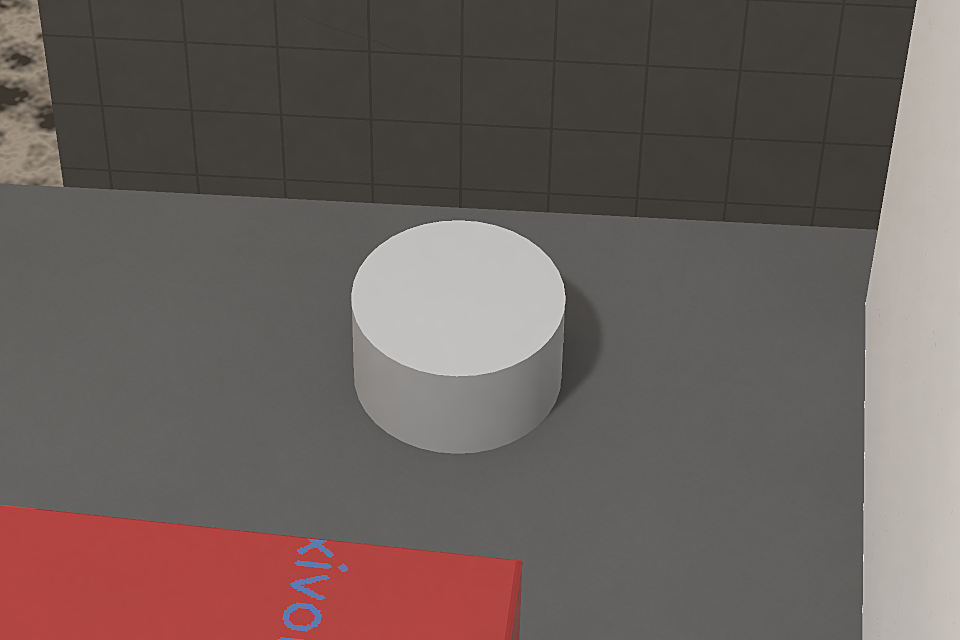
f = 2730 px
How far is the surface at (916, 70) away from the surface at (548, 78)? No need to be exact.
53 cm.

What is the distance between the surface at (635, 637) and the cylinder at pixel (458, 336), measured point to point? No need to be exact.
6 cm.

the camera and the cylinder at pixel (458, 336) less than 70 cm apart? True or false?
True.

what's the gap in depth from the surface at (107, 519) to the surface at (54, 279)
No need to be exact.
15 cm.

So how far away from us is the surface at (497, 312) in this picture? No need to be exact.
49 cm.

